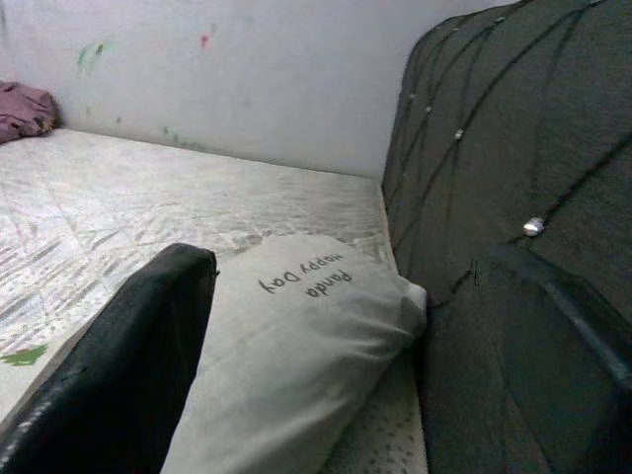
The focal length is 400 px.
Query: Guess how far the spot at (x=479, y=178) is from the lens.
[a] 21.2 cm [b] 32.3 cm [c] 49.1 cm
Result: [c] 49.1 cm
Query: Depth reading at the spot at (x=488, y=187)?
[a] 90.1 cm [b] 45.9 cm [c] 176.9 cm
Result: [b] 45.9 cm
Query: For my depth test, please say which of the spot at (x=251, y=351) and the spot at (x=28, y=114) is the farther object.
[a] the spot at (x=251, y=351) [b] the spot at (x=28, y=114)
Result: [b] the spot at (x=28, y=114)
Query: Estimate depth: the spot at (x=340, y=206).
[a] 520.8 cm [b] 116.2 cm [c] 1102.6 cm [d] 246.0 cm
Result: [b] 116.2 cm
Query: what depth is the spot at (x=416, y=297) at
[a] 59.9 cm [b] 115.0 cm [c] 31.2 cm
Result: [a] 59.9 cm
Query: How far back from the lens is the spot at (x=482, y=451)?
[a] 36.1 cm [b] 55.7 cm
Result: [a] 36.1 cm
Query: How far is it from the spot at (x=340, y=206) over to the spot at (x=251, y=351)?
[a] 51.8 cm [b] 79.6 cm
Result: [b] 79.6 cm
